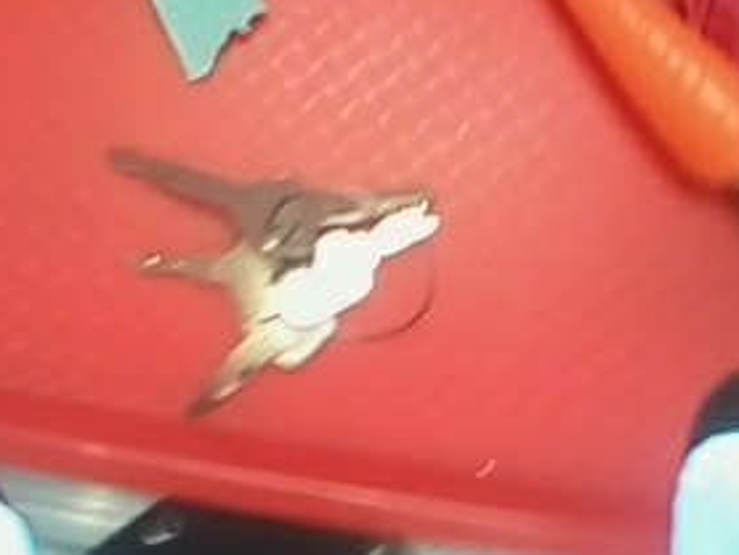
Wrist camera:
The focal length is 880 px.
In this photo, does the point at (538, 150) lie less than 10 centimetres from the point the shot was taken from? No.
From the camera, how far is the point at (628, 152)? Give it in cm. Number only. 26.3
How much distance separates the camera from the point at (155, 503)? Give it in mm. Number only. 255
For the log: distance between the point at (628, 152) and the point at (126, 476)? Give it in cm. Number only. 17.4
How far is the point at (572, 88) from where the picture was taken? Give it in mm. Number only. 263
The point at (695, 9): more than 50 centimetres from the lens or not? No.
